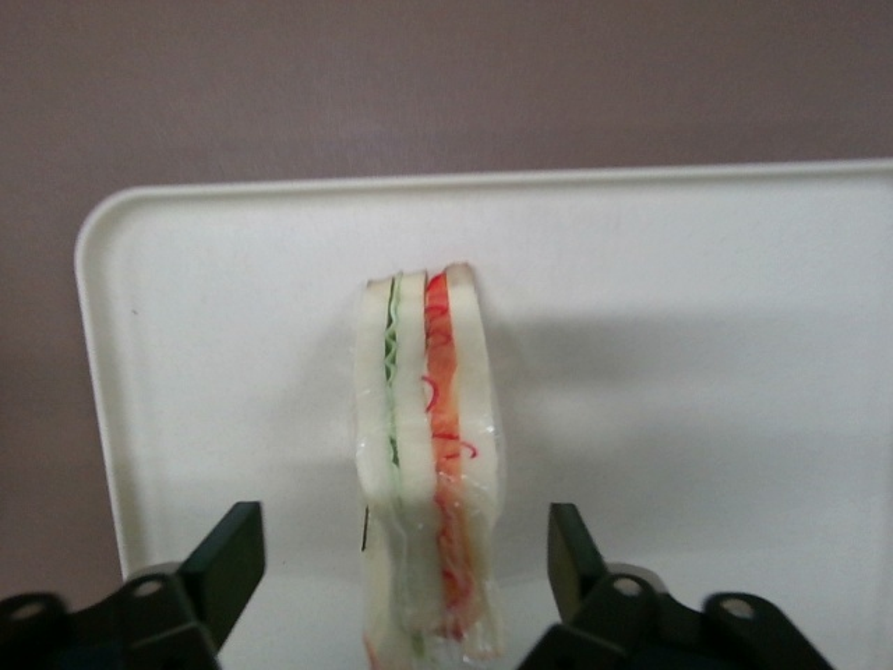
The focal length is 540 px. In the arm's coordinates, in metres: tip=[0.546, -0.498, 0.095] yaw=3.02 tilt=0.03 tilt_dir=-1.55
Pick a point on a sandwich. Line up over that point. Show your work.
Sandwich: at (426, 447)
Where the gripper would land: (410, 510)
Error right in the picture: about 0.005 m
Error up in the picture: about 0.018 m
Picture right, in the arm's axes = (cos(yaw), sin(yaw)) = (cos(3.02), sin(3.02)) = (-0.993, 0.121)
Picture up, in the arm's axes = (-sin(yaw), cos(yaw)) = (-0.121, -0.993)
Move = error right * picture right + error up * picture up = 0.005 * (-0.993, 0.121) + 0.018 * (-0.121, -0.993) = (-0.007, -0.017) m
New position = tip + move = (0.546, -0.498) + (-0.007, -0.017) = (0.539, -0.515) m
Length of the move = sqrt((-0.007)^2 + (-0.017)^2) = 0.018 m
Already lined up (within 0.02 m)? 0.018 < 0.02, so yes
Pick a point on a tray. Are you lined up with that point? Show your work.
Tray: at (698, 351)
Where the gripper would land: (410, 510)
Error right in the picture: about 0.126 m
Error up in the picture: about 0.035 m
Picture right, in the arm's axes = (cos(yaw), sin(yaw)) = (cos(3.02), sin(3.02)) = (-0.993, 0.121)
Picture up, in the arm's axes = (-sin(yaw), cos(yaw)) = (-0.121, -0.993)
Move = error right * picture right + error up * picture up = 0.126 * (-0.993, 0.121) + 0.035 * (-0.121, -0.993) = (-0.129, -0.020) m
New position = tip + move = (0.546, -0.498) + (-0.129, -0.020) = (0.417, -0.518) m
Length of the move = sqrt((-0.129)^2 + (-0.020)^2) = 0.131 m
Lined up (within 0.02 m)? 0.131 >= 0.02, so no
